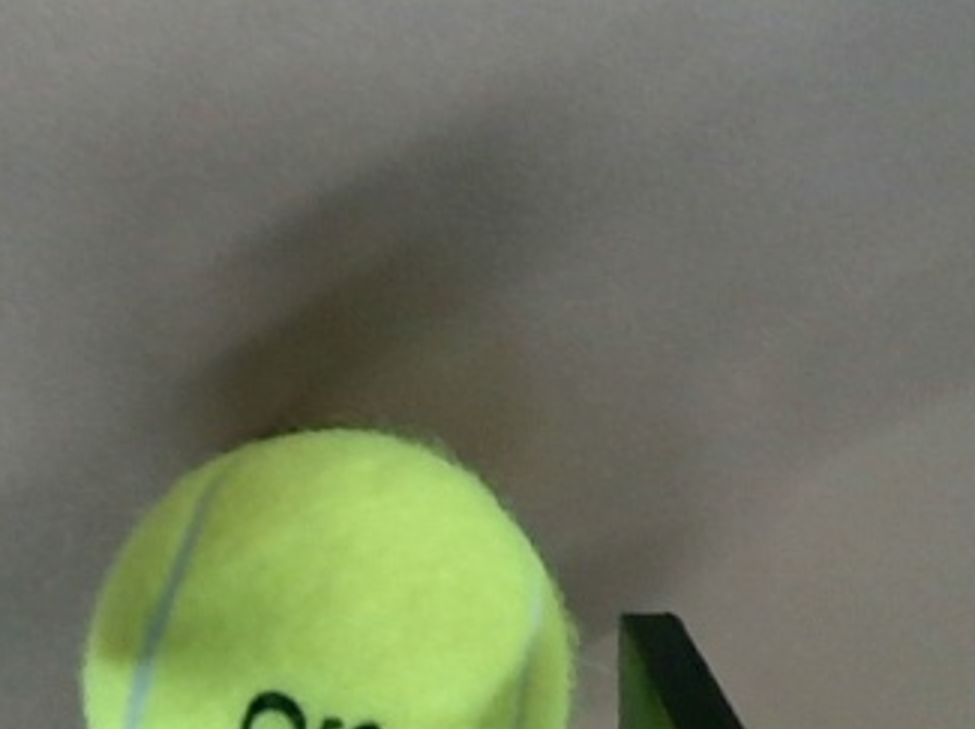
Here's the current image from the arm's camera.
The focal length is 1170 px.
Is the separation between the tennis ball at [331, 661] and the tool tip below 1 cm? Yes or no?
No.
